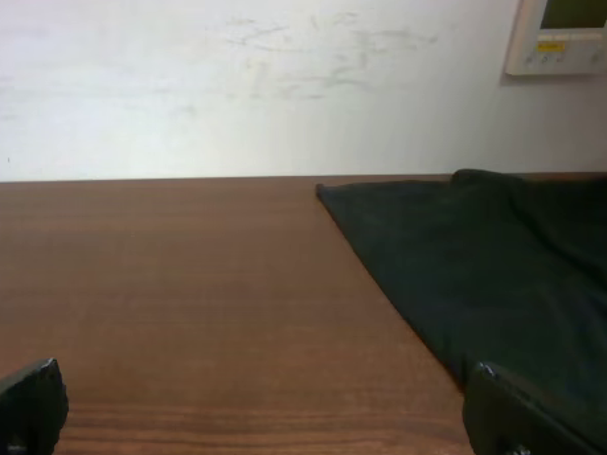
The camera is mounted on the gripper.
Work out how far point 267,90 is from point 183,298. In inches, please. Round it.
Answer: 12
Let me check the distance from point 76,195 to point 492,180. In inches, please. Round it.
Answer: 23
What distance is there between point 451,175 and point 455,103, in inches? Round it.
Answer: 4
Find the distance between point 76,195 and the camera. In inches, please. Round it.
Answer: 22
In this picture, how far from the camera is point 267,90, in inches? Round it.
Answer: 23
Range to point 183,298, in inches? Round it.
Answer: 15
